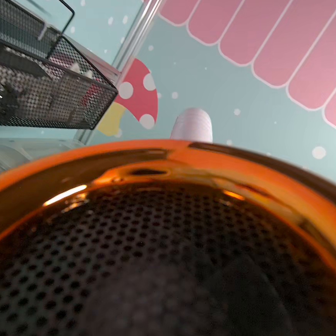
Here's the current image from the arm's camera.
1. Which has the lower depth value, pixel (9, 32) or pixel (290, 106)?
Pixel (9, 32)
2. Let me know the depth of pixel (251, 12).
69.7 cm
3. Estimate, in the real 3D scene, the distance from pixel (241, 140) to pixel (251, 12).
31.1 cm
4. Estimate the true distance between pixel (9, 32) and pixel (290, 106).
64.3 cm
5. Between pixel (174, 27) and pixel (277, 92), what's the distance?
32.9 cm
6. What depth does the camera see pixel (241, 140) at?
73.1 cm
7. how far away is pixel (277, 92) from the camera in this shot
70.3 cm
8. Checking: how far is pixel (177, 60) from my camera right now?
74.1 cm
